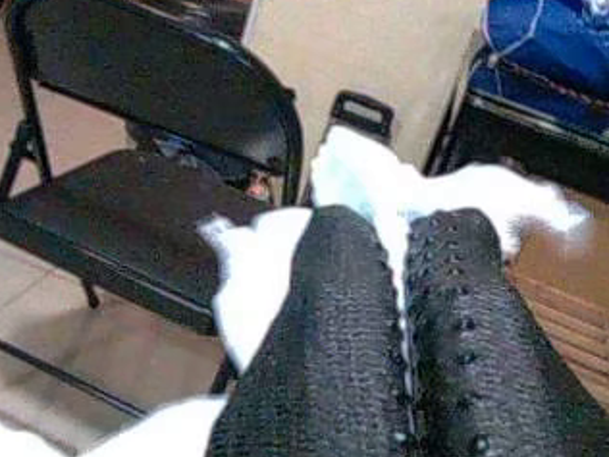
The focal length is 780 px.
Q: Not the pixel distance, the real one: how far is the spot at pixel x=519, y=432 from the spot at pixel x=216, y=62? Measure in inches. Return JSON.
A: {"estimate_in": 33.1}
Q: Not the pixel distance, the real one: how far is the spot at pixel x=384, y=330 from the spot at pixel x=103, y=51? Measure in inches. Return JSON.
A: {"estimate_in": 35.9}
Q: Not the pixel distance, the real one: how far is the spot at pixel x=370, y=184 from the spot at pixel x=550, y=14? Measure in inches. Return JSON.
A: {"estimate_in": 52.0}
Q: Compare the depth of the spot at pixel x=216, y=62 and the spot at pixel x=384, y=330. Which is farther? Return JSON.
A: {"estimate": "spot at pixel x=216, y=62"}
